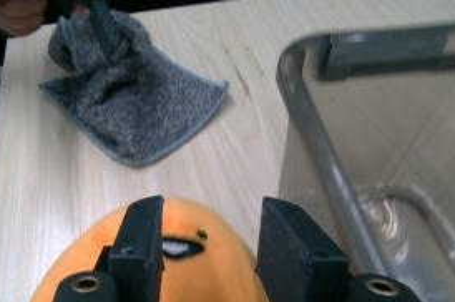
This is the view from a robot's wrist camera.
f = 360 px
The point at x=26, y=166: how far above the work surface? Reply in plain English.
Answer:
Its height is 0.000 m.
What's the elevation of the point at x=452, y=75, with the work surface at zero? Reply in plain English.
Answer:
Its height is 0.099 m.
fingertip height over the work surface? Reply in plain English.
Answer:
I'd estimate 0.149 m.
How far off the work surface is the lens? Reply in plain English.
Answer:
The camera is at 0.244 m.
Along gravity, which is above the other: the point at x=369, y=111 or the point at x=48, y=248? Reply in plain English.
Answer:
The point at x=369, y=111 is higher.
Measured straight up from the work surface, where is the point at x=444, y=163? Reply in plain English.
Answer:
It's 0.033 m up.
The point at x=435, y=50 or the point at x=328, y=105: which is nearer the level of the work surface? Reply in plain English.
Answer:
It's the point at x=328, y=105.
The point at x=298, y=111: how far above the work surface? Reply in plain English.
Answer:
Its height is 0.129 m.
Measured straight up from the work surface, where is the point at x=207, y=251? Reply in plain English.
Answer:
It's 0.098 m up.
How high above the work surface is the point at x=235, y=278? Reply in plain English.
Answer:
Its height is 0.092 m.
